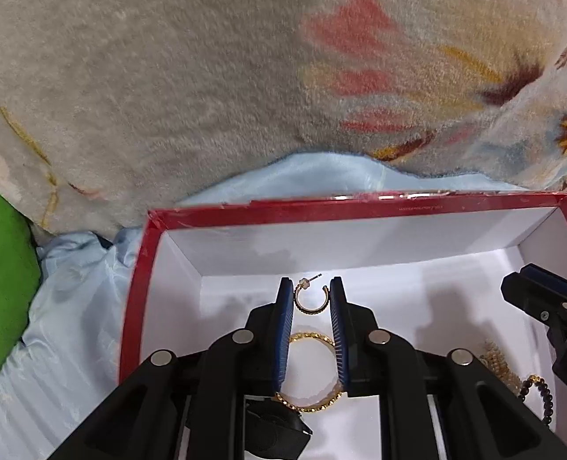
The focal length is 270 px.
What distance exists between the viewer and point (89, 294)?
19.5cm

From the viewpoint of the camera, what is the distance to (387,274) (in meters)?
0.207

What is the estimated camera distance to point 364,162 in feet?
0.573

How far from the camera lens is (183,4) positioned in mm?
86

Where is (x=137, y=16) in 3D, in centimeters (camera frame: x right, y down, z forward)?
(-7.4, -10.0, 8.6)

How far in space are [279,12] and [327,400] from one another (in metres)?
0.229

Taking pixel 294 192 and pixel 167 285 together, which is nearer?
pixel 167 285

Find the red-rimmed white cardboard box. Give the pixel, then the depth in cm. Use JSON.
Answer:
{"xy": [477, 236], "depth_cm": 18.0}

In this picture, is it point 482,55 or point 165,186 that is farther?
point 165,186

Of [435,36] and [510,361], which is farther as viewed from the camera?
[510,361]

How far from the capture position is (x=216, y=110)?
0.490ft

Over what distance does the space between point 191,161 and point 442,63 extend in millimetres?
177

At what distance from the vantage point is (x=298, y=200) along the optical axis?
0.488ft

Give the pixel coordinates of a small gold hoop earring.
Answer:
[308, 297]

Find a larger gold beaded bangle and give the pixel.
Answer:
(312, 408)

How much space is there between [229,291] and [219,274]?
0.016 meters

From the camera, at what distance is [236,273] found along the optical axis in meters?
0.211

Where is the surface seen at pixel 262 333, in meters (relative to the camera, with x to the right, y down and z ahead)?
(-0.007, 0.035, 0.086)

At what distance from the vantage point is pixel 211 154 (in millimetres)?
184
